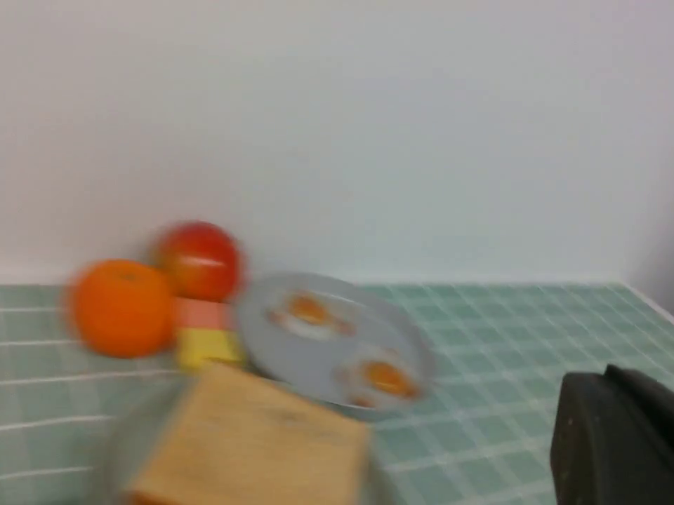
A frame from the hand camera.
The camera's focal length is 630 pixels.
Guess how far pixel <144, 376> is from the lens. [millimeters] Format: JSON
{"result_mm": 459}
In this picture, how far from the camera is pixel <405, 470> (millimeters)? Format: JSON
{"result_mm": 465}
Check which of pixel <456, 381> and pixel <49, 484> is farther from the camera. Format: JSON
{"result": "pixel <456, 381>"}
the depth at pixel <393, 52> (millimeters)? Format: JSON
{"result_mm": 544}
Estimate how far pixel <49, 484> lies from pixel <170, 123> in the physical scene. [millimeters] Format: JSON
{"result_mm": 268}
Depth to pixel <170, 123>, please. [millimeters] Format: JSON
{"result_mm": 495}
